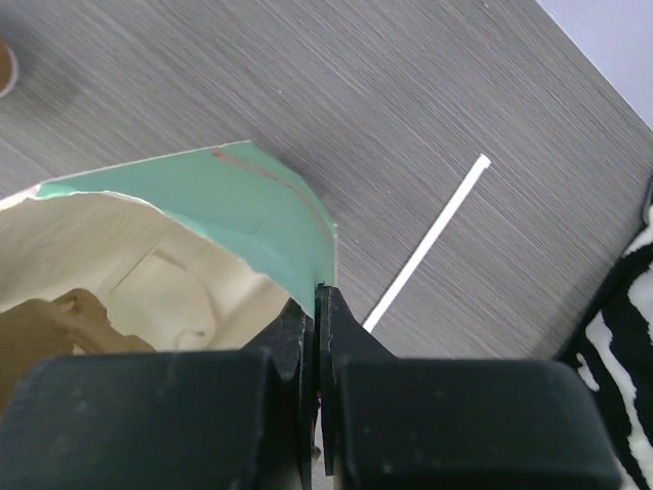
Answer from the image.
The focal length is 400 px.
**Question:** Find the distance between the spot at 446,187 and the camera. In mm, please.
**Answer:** about 444 mm

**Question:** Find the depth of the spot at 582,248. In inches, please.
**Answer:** about 18.7 in

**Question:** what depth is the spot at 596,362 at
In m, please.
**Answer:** about 0.419 m

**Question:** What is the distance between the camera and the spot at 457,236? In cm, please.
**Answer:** about 45.2 cm

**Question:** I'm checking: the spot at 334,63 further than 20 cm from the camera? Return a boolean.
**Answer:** true

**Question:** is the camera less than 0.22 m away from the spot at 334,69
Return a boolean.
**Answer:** false

